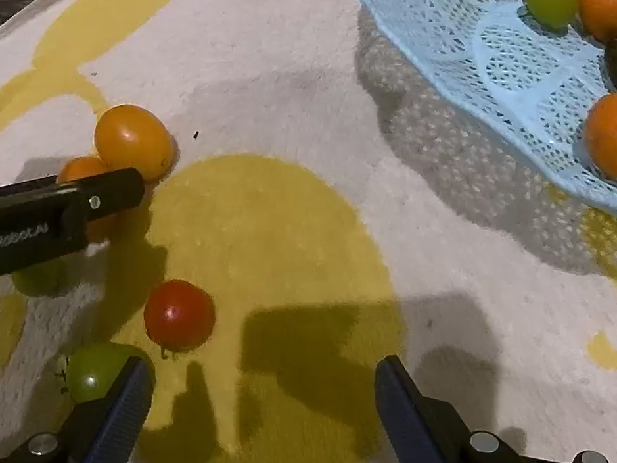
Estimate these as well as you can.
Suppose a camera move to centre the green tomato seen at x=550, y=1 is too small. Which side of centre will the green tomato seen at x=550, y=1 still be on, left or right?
Right
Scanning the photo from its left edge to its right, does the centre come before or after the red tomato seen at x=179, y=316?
After
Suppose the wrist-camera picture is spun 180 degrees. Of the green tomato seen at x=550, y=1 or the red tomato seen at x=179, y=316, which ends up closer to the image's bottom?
The green tomato
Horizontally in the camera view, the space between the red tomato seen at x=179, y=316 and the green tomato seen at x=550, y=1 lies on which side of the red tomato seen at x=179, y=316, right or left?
Right
